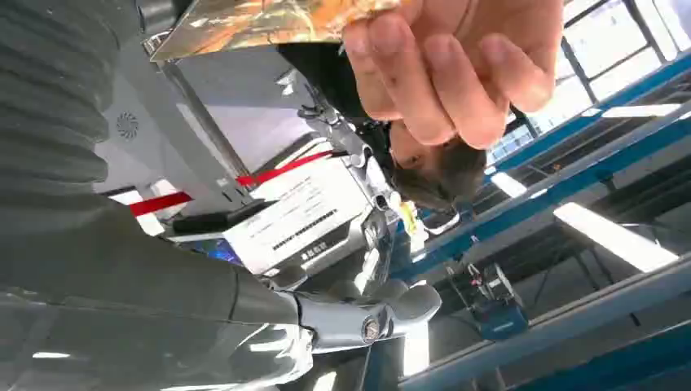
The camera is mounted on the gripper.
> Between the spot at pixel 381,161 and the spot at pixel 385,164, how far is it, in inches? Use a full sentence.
Measured point to point, the spot at pixel 385,164 and the spot at pixel 381,161 are 1.1 inches apart.
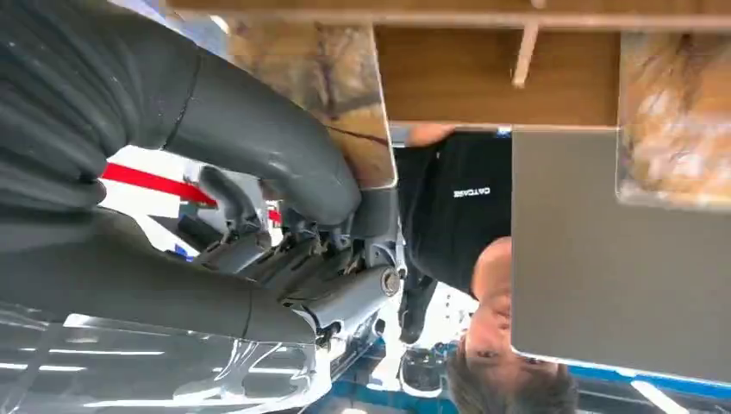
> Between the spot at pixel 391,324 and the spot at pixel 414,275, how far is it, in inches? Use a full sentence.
Measured point to point, the spot at pixel 414,275 and the spot at pixel 391,324 are 10.7 inches apart.
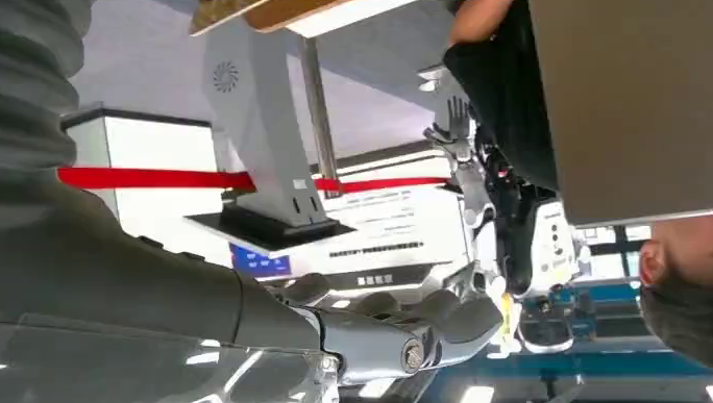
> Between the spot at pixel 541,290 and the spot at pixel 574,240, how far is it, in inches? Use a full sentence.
Measured point to point, the spot at pixel 574,240 and the spot at pixel 541,290 are 11.3 inches apart.
